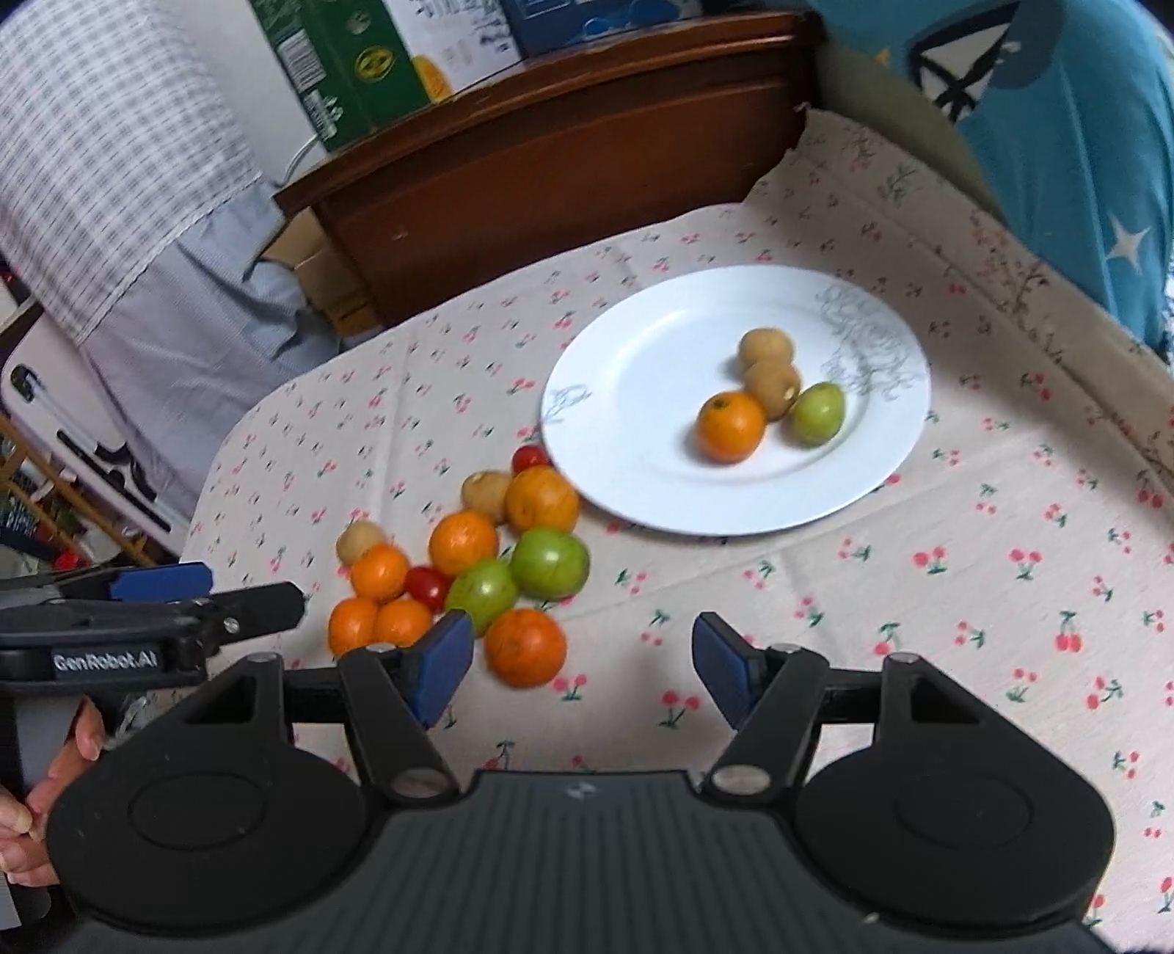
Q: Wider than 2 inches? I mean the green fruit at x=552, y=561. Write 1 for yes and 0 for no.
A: 0
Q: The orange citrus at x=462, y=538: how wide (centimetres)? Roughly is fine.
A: approx. 3 centimetres
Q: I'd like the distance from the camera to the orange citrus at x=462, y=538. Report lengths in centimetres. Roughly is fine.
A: approx. 24 centimetres
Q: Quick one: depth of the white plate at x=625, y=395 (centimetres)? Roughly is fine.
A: approx. 29 centimetres
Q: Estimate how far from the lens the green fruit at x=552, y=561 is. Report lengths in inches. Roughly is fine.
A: approx. 9 inches
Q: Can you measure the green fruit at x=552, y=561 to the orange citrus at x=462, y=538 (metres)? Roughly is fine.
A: approx. 0.05 metres
